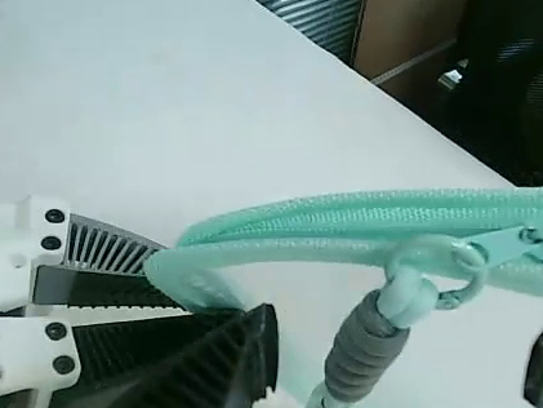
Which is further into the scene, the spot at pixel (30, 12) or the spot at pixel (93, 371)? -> the spot at pixel (30, 12)
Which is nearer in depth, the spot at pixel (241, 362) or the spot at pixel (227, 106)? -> the spot at pixel (241, 362)
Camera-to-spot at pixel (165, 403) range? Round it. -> about 10 cm
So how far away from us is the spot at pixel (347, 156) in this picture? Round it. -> about 50 cm
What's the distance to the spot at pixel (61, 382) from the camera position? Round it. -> about 16 cm
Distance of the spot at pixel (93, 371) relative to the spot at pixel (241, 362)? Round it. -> about 8 cm
